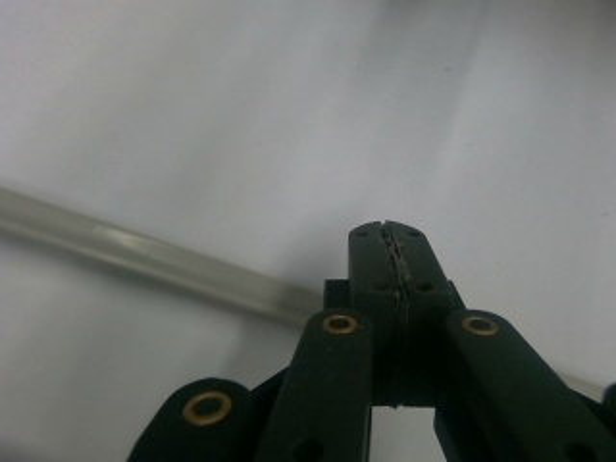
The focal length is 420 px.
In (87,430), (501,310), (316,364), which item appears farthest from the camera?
(501,310)

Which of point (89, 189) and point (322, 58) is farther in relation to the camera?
point (322, 58)

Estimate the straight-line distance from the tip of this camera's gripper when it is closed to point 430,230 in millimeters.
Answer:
27

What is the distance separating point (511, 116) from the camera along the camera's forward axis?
0.492ft

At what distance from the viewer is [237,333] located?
11.3cm

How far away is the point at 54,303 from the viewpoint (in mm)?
111

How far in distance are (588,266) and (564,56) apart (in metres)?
0.09

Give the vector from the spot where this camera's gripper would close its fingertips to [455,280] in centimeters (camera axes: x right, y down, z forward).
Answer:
(2.5, 0.8, 1.3)

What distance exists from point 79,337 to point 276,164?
0.232ft

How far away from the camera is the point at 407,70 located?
6.01 inches

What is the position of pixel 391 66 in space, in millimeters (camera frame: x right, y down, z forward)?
(31, -61, 152)

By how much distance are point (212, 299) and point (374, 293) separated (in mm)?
55

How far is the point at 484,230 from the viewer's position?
13.2cm

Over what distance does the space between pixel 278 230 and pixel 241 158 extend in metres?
0.03

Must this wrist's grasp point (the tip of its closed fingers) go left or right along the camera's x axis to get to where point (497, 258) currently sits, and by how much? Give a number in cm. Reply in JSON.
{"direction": "right", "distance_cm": 4.1}

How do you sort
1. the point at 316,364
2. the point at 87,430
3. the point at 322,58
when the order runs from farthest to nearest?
the point at 322,58
the point at 87,430
the point at 316,364

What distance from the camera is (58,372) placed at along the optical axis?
106 mm

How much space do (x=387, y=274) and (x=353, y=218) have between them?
0.05 meters

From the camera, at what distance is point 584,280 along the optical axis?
0.13m

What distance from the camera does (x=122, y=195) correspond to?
0.406ft

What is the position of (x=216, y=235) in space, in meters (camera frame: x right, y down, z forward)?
(-0.026, 0.001, 0.122)

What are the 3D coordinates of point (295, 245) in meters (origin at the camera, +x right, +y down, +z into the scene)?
(-0.003, 0.004, 0.124)

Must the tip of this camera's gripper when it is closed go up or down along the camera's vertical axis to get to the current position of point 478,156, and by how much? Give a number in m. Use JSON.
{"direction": "up", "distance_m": 0.034}

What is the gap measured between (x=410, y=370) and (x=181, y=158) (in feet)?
0.30

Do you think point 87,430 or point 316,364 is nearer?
point 316,364

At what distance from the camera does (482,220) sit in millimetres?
133

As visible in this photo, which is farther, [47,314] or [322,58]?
[322,58]
